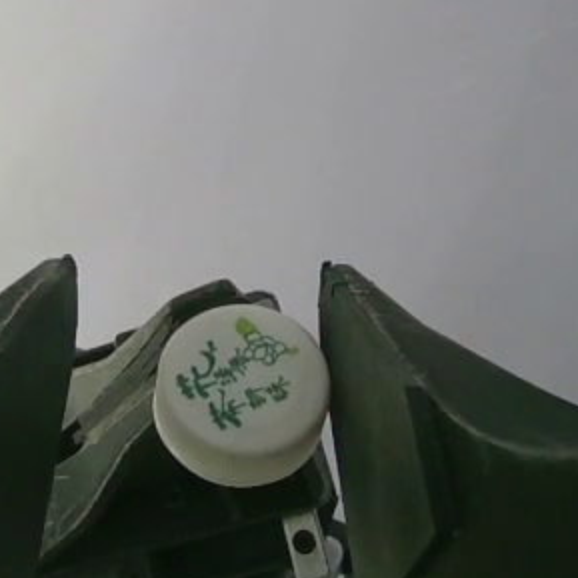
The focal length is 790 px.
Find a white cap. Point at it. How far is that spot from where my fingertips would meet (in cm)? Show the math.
Where the fingertips would meet: at (192, 281), depth ~ 14.9 cm
White cap: at (241, 383), depth ~ 13.4 cm
Ahead = object depth - fingertip depth = 13.4 - 14.9 = -1.5 cm
Right of the fingertips ~ 0.9 cm
Down from the fingertips ~ 1.5 cm
Straight-line distance = sqrt(ahead**2 + right**2 + down**2) = sqrt((-1.5)**2 + 0.9**2 + 1.5**2) = 2.3 cm
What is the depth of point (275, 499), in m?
0.199
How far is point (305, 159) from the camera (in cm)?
71.4
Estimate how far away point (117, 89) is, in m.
0.751
